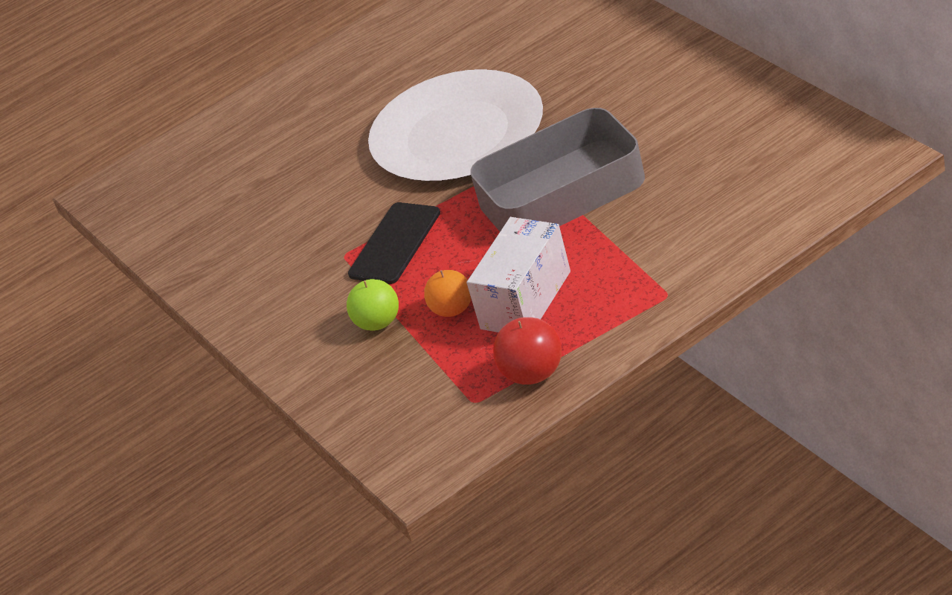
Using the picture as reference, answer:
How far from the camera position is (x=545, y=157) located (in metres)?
2.860

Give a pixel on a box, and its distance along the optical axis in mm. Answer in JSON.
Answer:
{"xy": [518, 273], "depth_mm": 2588}

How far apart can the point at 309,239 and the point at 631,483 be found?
1.029m

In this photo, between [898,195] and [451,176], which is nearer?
[898,195]

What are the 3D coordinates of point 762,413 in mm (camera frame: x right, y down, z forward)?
(501, 202, 3713)

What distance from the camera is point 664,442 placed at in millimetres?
3728

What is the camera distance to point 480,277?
8.522 ft

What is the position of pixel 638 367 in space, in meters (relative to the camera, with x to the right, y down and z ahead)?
(0.195, 0.084, 2.542)

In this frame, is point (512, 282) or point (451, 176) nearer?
point (512, 282)

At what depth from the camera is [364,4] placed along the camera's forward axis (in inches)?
197.35

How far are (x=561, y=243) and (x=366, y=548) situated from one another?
3.906 feet

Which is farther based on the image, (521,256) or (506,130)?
(506,130)

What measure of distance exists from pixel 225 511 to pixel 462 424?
1.400m

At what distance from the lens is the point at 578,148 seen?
287.6 centimetres

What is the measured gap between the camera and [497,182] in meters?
2.848

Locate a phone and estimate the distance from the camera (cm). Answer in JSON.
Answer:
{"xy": [394, 242], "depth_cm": 280.4}

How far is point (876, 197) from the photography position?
267.2cm

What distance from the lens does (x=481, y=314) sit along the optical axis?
8.621ft

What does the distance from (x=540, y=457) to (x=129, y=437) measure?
2.705ft
